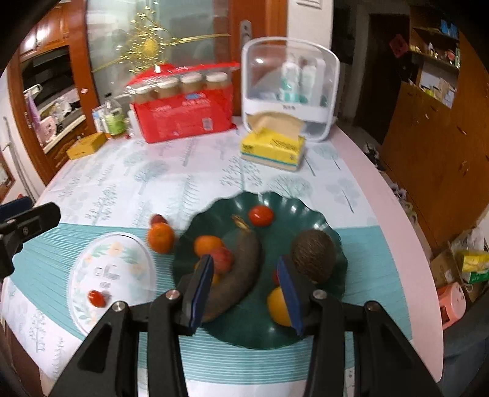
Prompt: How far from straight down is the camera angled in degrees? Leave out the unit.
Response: 45

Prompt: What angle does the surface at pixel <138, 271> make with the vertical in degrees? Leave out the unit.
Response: 90

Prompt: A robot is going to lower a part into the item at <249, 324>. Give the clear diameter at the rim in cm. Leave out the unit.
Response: 23

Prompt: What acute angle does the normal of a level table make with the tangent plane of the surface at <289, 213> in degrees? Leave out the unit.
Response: 62

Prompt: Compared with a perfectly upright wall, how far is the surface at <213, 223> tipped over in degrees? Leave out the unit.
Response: 63

